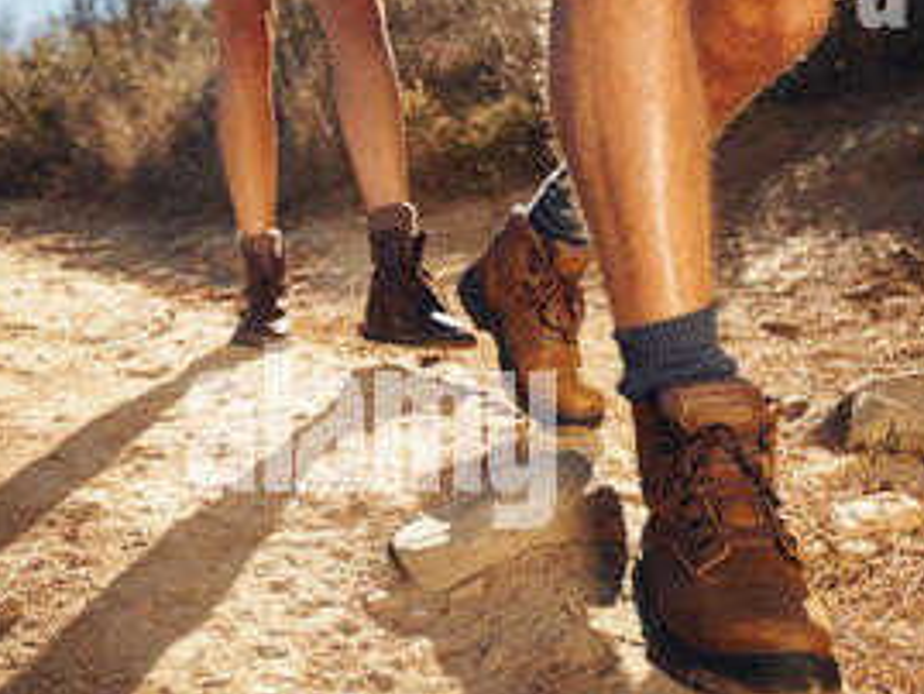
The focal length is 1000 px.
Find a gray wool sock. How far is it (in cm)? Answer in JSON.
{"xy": [674, 355], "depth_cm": 69.7}
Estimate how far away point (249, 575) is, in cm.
83.5
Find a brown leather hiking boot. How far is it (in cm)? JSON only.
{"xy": [723, 551], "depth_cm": 66.3}
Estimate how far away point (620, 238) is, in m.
0.699
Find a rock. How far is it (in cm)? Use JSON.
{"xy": [510, 523], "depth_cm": 80.0}
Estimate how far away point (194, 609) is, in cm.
79.6
